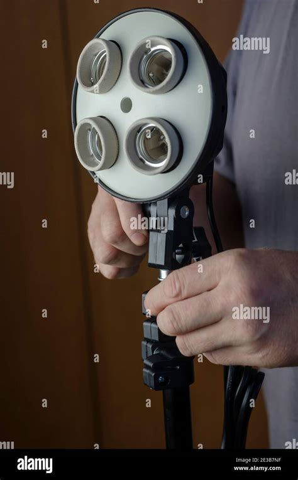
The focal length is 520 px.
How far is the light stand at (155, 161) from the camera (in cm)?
39.0
